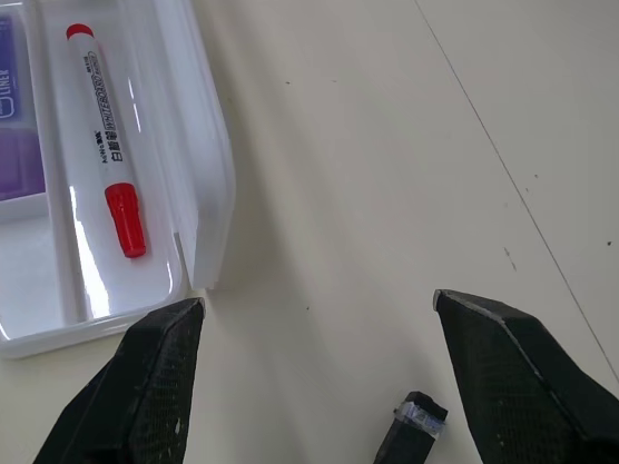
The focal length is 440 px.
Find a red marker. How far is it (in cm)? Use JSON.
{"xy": [115, 169], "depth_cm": 19.5}
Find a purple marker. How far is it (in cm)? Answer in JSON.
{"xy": [9, 160], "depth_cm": 18.8}
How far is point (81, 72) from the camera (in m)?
0.21
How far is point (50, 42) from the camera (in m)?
0.23
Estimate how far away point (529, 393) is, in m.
0.07
